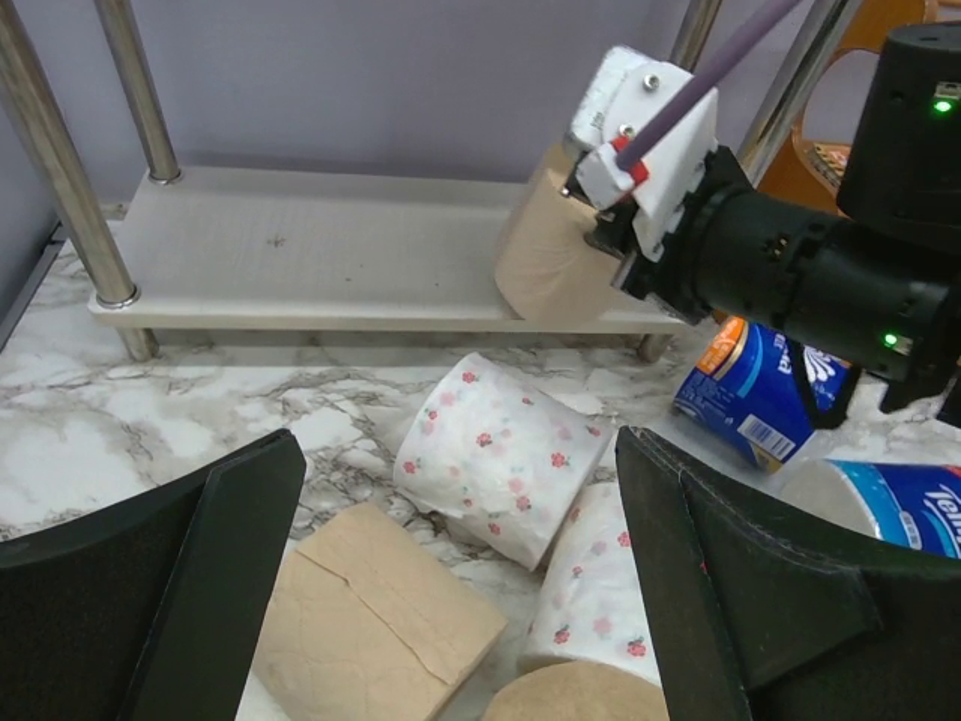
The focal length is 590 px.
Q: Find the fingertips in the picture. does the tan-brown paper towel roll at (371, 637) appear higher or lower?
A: lower
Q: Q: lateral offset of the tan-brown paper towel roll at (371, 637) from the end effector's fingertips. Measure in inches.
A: left by 1.9
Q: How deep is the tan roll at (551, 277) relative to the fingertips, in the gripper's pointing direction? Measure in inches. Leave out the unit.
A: 9.5
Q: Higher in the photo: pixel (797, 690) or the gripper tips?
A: the gripper tips
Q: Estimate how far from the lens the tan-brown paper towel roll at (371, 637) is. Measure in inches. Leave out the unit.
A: 11.2
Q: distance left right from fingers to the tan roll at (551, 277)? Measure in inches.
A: right by 2.2
